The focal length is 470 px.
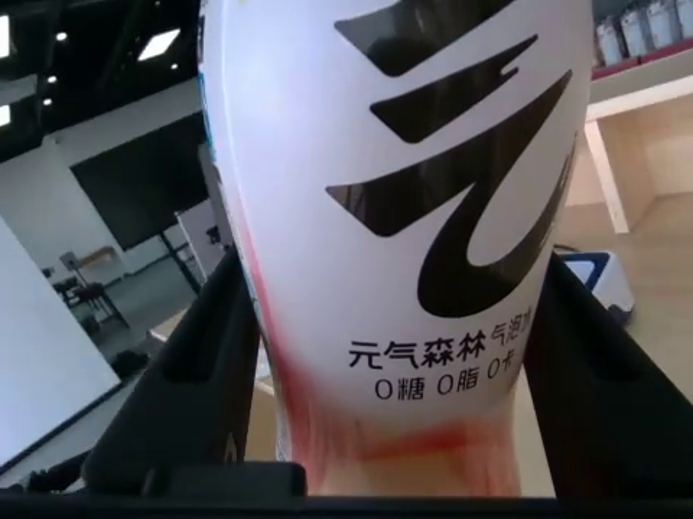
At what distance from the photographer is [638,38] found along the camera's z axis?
5.704 feet

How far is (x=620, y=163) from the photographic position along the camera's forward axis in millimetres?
535

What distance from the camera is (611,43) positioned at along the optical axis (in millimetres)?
1782

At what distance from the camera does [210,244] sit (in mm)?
635
